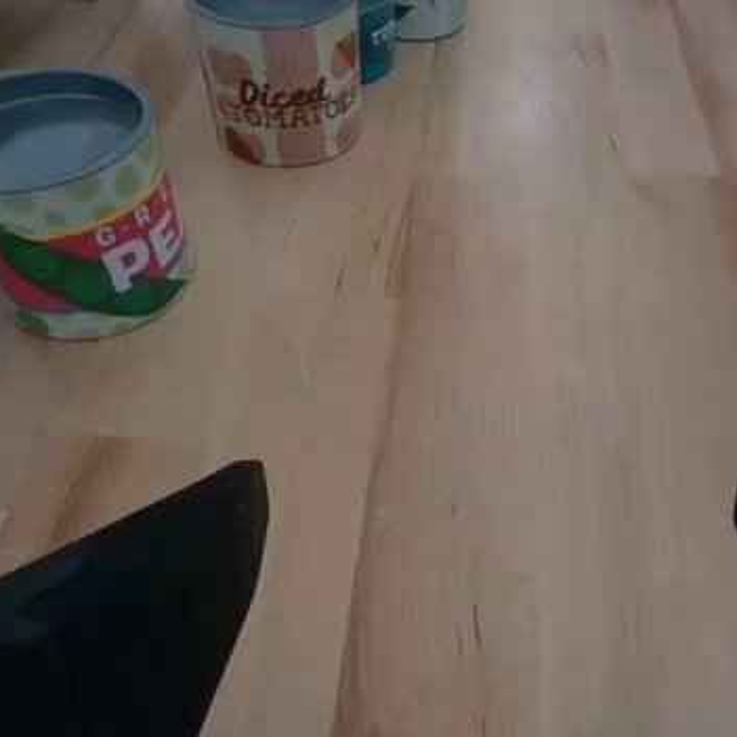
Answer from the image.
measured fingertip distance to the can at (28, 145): 18.7 centimetres
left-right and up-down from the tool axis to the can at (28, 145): 13.7 centimetres left, 5.4 centimetres up
